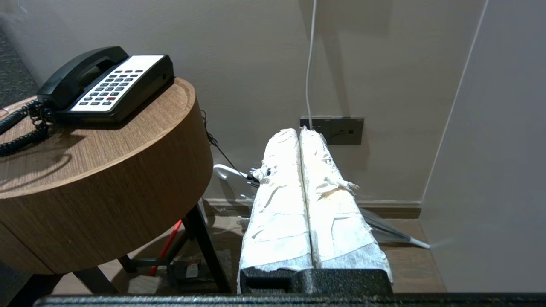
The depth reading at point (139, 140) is 40.6 cm.
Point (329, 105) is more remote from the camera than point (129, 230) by 34.4 cm.
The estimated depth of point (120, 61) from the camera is 56.4 cm.
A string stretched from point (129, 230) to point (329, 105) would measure 55.6 cm.
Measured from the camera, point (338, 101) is 73.7 cm away.
